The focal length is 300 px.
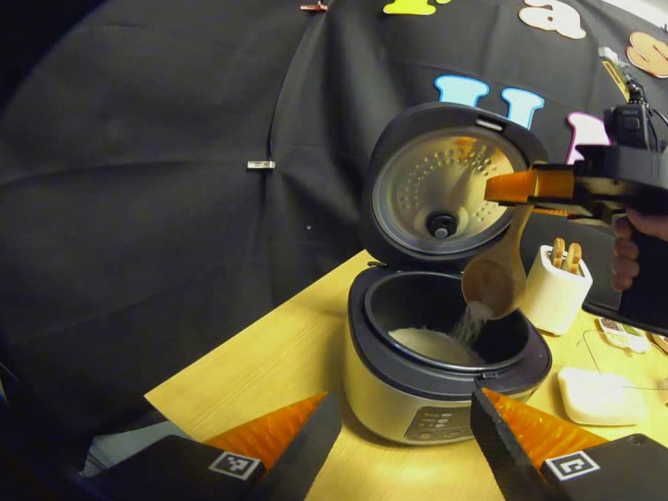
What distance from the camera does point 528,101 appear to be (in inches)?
24.57

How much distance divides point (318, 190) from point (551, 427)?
91.4 centimetres

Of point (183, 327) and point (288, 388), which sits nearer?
point (288, 388)

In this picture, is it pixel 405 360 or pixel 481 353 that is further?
pixel 481 353

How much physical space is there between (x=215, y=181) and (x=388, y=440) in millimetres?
801

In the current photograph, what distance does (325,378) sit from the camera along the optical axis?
14.48 inches

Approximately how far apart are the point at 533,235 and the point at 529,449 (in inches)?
32.96

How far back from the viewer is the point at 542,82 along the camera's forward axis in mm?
582

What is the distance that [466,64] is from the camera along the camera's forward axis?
0.669 m

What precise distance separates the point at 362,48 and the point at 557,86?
2.068 ft

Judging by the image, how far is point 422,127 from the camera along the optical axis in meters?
0.276

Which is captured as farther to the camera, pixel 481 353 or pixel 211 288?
pixel 211 288

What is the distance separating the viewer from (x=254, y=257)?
1002 mm

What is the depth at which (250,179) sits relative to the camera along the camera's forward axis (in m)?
0.902

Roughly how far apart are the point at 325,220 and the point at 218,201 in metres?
0.347

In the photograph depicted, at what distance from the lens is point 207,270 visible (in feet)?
2.792

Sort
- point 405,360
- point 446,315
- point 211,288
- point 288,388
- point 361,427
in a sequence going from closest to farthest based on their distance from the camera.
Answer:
point 405,360, point 361,427, point 288,388, point 446,315, point 211,288

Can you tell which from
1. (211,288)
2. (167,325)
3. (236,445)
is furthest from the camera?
(211,288)

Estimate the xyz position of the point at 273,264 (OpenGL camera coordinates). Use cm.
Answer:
(-21.1, -5.4, -101.0)

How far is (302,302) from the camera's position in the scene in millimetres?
558

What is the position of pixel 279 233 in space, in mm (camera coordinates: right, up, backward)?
(-184, 65, -983)

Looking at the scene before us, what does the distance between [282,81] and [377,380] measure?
1002mm

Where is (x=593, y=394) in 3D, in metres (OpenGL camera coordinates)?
(0.389, -0.264, -0.277)
